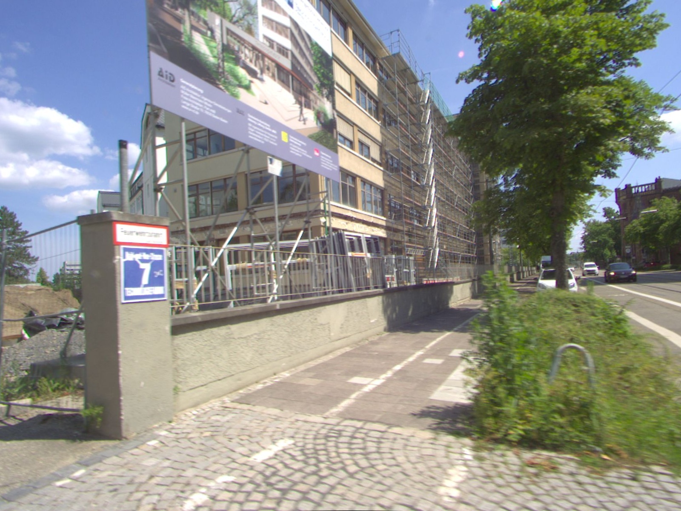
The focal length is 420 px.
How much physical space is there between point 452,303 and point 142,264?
46.2 ft

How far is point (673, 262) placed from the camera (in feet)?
249

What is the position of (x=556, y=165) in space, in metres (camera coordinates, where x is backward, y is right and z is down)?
(-11.45, 5.94, -2.38)

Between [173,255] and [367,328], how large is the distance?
16.9 feet

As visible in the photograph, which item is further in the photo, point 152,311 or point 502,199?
point 502,199

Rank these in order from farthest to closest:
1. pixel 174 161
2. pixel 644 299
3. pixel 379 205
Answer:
pixel 379 205 → pixel 644 299 → pixel 174 161

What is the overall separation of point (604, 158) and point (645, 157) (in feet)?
35.5

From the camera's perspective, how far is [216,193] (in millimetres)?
36190

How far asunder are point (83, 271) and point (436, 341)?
6.56m

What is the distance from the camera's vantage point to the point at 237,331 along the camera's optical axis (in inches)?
206

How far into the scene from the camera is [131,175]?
406 centimetres

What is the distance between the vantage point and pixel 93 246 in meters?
3.84

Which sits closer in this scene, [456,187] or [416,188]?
[416,188]

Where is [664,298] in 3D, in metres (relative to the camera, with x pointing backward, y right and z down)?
(-16.89, 13.30, 1.70)

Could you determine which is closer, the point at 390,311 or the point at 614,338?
the point at 614,338

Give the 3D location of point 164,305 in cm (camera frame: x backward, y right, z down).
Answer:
(-417, -174, 48)

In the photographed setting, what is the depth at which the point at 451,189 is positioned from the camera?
54966 mm

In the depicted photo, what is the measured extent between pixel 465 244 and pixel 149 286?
6863 centimetres

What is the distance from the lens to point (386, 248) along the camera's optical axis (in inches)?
1441

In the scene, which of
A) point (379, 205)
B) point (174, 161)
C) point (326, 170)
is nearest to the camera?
point (174, 161)

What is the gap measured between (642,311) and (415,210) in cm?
3136

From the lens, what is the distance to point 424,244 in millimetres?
47059

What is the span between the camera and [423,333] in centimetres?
955
